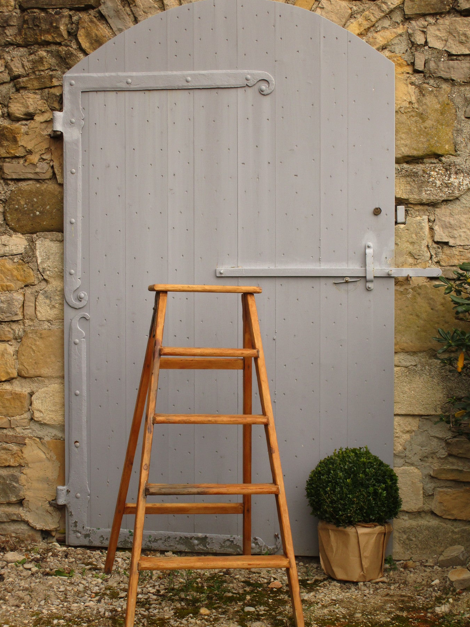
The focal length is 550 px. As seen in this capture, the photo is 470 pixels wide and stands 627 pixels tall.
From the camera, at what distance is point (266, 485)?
2028mm

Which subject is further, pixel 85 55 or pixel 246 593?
pixel 85 55

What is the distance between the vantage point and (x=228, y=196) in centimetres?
261

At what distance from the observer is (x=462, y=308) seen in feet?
7.37

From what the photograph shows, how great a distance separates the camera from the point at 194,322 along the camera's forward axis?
2.62 m

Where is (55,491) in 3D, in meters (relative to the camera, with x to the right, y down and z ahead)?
(-0.89, 0.89, 2.72)

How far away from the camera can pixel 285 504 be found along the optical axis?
2.00 meters

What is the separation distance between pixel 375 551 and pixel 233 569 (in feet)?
2.17

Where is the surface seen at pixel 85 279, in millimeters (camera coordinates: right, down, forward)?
(-730, -165, 2677)

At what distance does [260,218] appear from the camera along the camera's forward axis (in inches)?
102

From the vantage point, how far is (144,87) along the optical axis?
8.65ft

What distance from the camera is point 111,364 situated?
266 centimetres

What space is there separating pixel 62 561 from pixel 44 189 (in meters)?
1.79

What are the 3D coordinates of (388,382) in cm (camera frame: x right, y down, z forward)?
(72, 33, 256)

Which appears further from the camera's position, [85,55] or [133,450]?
[85,55]

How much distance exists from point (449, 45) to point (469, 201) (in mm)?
730

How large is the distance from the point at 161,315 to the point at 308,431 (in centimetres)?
97

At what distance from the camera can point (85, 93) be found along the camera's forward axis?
268cm

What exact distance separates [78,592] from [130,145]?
6.64 ft

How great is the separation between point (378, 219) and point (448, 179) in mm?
370
